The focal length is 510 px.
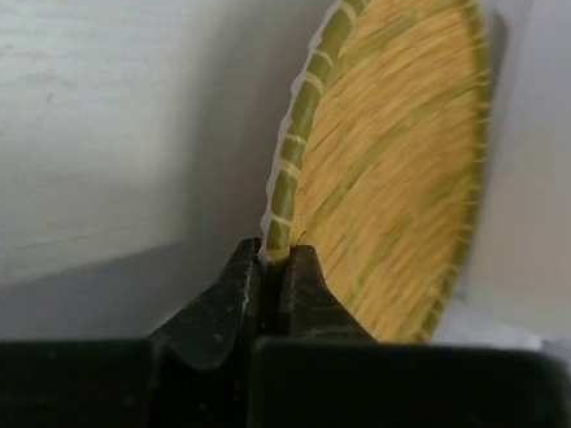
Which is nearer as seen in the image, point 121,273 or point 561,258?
point 121,273

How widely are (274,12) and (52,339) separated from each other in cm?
10.6

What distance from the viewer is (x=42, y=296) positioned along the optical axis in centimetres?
11.1

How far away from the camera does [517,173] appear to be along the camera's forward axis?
0.862 feet

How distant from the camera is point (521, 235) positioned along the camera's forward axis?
0.841 ft

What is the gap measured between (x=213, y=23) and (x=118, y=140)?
0.041 m

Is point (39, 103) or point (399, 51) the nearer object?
point (39, 103)

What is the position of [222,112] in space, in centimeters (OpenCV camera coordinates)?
(-1.7, -2.8, 14.1)

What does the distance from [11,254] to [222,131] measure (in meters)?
0.063

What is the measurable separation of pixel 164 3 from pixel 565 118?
0.702 feet

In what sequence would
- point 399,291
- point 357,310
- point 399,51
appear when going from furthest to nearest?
point 399,291 → point 357,310 → point 399,51

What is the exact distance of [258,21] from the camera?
146 millimetres

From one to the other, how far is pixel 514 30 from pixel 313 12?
17.6cm

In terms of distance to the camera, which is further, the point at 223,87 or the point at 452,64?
the point at 452,64

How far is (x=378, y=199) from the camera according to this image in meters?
0.195

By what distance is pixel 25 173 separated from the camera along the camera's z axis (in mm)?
103

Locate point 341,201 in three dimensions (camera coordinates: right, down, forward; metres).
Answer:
(0.019, -0.004, 0.175)

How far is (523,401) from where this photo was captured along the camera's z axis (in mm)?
32

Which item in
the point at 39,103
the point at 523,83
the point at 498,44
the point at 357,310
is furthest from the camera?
the point at 498,44

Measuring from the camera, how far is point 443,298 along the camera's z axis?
0.831 feet

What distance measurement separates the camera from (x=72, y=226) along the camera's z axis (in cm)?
11.4

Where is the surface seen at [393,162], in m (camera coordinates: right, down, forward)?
(0.042, -0.020, 0.198)

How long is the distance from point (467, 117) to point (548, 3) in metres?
0.097
